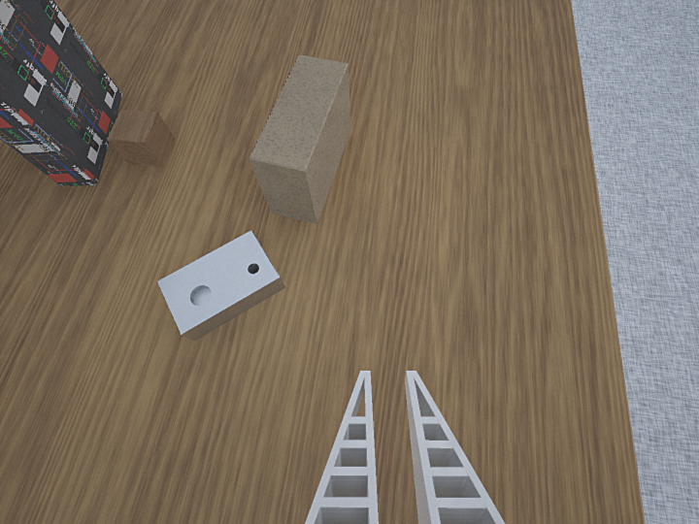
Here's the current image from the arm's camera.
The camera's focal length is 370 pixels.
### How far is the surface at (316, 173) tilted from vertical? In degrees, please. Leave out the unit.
0

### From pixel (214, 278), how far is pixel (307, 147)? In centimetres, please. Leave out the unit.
9

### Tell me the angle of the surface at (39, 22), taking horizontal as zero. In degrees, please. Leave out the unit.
90

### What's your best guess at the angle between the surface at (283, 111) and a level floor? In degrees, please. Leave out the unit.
0

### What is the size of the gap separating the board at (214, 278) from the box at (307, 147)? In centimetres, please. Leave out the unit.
2

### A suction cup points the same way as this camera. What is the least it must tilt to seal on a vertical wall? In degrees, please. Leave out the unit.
67

